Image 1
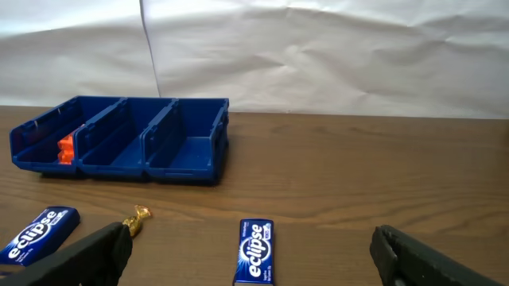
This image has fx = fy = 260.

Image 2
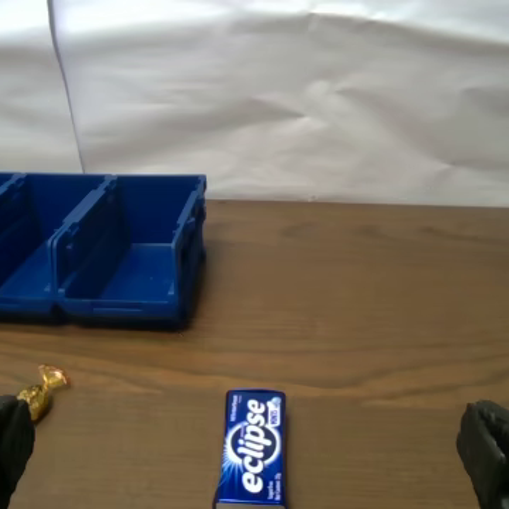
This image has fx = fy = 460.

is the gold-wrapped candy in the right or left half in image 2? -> Left.
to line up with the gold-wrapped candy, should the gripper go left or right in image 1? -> Left.
